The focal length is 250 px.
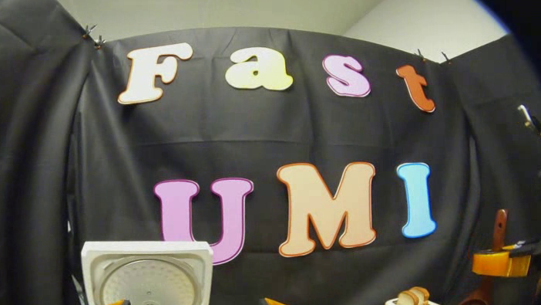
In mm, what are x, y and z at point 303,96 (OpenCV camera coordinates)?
(119, -213, 820)

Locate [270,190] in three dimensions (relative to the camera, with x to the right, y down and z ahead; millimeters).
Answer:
(0, 122, 701)

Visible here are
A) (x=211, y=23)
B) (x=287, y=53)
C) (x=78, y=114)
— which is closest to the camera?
(x=78, y=114)

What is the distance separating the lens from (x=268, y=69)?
84.6cm

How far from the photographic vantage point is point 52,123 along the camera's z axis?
547mm

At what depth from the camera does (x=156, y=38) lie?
0.906 metres

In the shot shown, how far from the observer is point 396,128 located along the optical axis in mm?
808

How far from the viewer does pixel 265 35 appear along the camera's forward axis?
36.28 inches

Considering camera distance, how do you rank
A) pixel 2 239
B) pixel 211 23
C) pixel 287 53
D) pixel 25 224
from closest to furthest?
pixel 2 239
pixel 25 224
pixel 287 53
pixel 211 23

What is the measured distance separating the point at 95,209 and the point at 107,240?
0.401ft

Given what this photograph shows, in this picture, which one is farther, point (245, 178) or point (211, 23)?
point (211, 23)

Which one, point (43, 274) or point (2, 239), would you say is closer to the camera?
point (2, 239)

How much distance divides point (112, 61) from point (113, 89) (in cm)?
20.3

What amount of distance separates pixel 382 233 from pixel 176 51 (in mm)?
1047

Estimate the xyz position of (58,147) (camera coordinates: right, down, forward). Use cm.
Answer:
(-64.2, -5.0, 55.9)

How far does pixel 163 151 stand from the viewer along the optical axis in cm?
72.4

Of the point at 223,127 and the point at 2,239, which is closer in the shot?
the point at 2,239

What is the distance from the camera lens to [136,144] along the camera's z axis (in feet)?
2.384

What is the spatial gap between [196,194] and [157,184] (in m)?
0.133

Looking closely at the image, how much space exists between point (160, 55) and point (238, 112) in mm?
451

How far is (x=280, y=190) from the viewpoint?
0.704 meters

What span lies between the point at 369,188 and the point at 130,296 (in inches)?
27.88

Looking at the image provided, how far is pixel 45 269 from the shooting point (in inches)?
15.40
